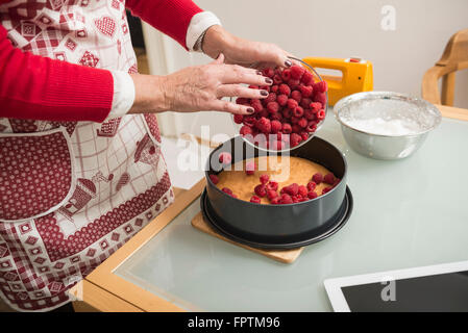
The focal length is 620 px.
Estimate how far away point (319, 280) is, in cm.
96.6
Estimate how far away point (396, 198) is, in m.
1.121
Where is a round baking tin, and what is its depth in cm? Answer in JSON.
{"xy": [281, 240], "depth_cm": 99.8}
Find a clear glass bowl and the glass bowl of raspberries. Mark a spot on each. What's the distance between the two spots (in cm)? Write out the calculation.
Clear glass bowl: pixel (310, 134), depth ≈ 105.7 cm
Glass bowl of raspberries: pixel (285, 109), depth ≈ 103.8 cm
Gap in the image plane ≈ 6.0 cm
Depth gap = 105.7 − 103.8 = 1.9 cm
Distance = √(gap in the image plane² + depth gap²) = √(6.0² + 1.9²) = 6.3 cm
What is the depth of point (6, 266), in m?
1.163
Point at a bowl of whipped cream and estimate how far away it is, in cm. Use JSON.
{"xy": [386, 123], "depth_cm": 122.2}
